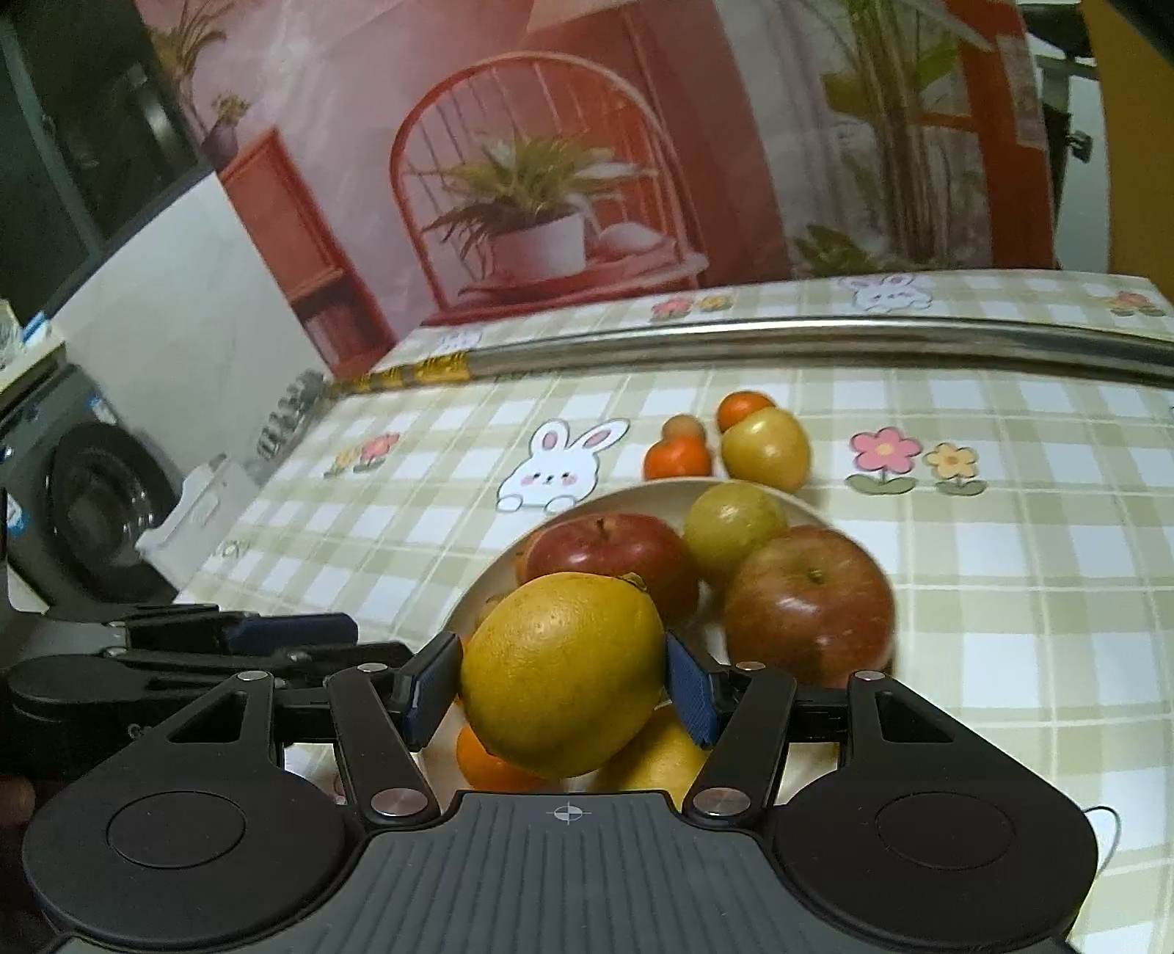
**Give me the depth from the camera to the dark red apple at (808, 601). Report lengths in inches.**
6.2 inches.

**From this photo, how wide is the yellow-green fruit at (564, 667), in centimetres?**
4.8 centimetres.

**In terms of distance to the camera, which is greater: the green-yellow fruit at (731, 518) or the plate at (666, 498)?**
The plate.

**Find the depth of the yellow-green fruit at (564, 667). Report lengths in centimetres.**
11.6 centimetres.

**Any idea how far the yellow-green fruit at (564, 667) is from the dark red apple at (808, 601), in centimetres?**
8.6 centimetres.

